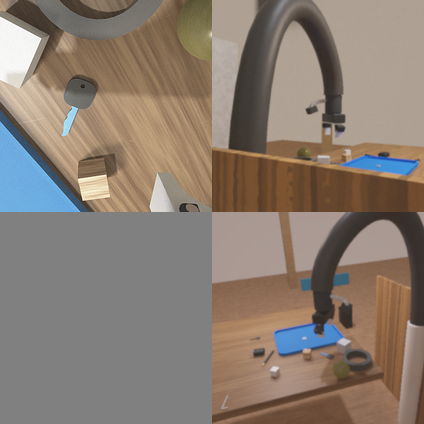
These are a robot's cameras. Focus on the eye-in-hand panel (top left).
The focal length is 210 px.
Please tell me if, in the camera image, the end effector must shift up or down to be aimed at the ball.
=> up
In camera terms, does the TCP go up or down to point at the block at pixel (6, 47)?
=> up
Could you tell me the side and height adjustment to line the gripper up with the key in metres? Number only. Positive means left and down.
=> (-0.006, -0.007)
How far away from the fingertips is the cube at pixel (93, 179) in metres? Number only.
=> 0.106
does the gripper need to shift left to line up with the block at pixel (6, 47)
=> yes
